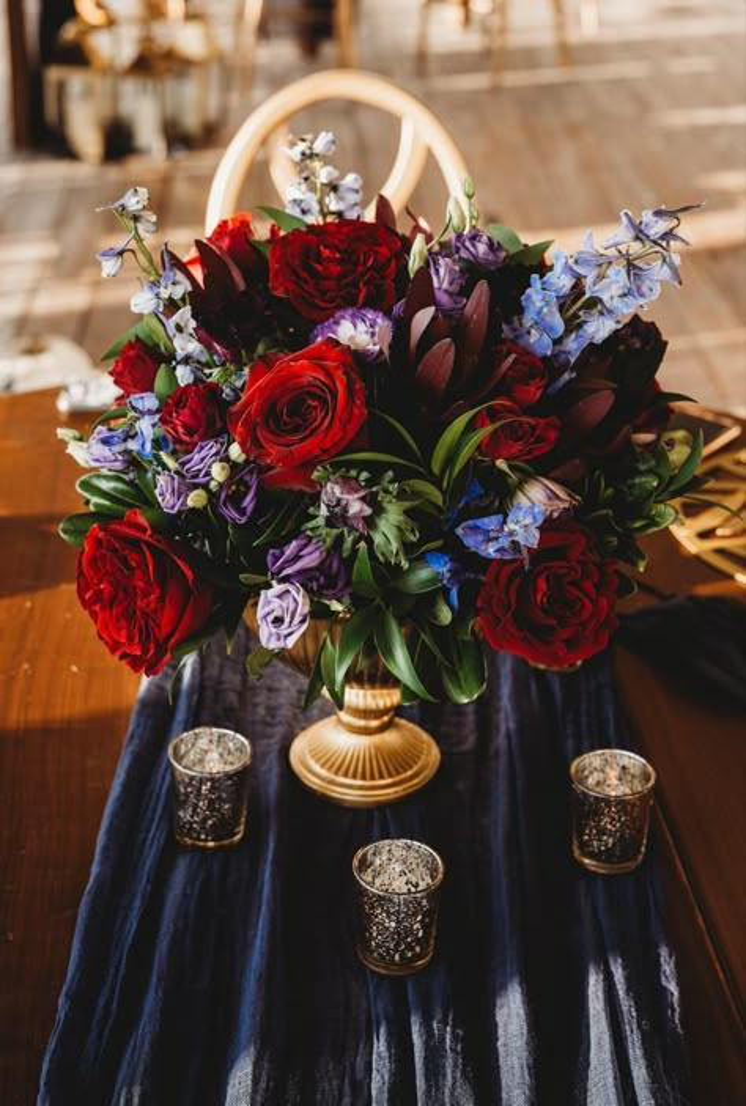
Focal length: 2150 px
- The red rose at (140, 592) is how far from the camera?
- That's 1.39m.
- I'm trying to tell which is farther from the camera, the spot at (18, 518) or the spot at (343, 842).
- The spot at (18, 518) is further.
- What's the z-distance of the floral centerpiece arrangement at (376, 439) from the camera?
- Its depth is about 1.43m.
- 0.9m: is the spot at (664, 592) farther than that from the camera?
- yes
- Please tell me the depth of the spot at (697, 586) as seen from the camera.
- Roughly 1.86m.
